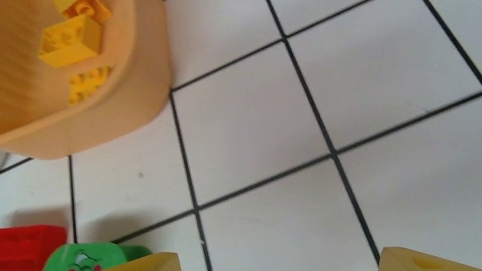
If y increases upward from the bottom of the image, is the y of the green lego at column 74, row 260 minus the y of the yellow brick at column 71, row 42 positive or negative?
=> negative
Suppose a toy car drives from the green lego at column 74, row 260 straight to the photo's left side. Does it have to cross the middle of the photo?
=> no
If x were measured leftward from the right edge, which of the orange tub at column 36, row 125 and the image centre would have the higher x, the object or the centre?
=> the object
Does the left half of the photo contain more or less of the orange tub at column 36, row 125 than the right half?
=> more
Does the green lego at column 74, row 260 fall inside the right half of the frame?
=> no
